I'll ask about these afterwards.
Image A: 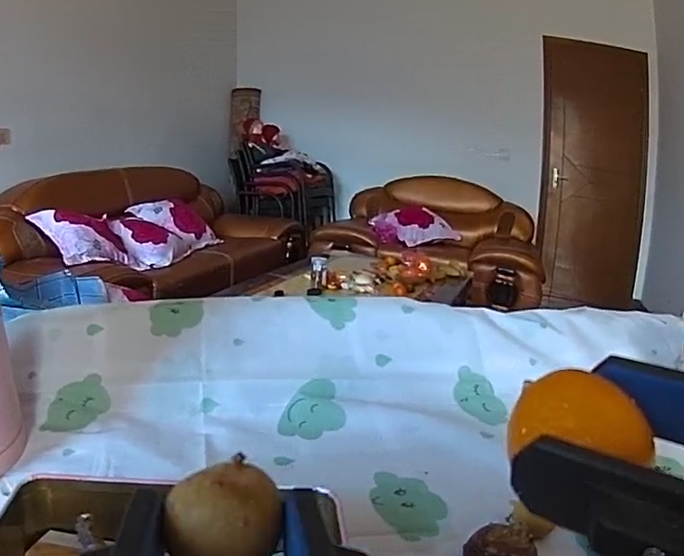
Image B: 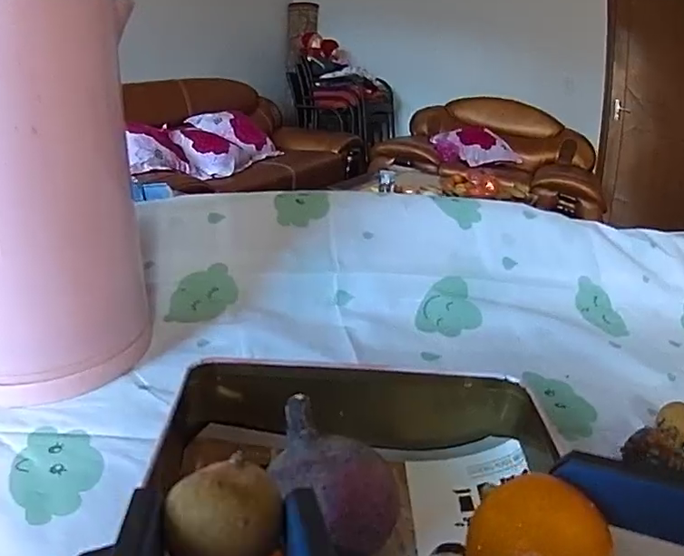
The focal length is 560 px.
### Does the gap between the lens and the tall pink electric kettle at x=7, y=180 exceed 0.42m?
no

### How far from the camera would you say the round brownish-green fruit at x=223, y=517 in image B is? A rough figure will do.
0.10m or so.

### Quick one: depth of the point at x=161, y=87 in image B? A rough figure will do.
I'd say 2.89m.

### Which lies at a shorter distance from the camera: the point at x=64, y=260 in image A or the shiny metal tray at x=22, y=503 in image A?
The shiny metal tray at x=22, y=503 in image A, I think.

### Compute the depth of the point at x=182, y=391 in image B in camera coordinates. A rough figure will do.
Estimated at 0.20m.

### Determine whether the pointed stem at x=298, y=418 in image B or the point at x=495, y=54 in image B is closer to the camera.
Closer: the pointed stem at x=298, y=418 in image B

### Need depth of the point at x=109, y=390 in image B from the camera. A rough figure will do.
Its depth is about 0.27m.

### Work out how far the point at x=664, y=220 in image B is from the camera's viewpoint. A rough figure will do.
Roughly 3.87m from the viewpoint.

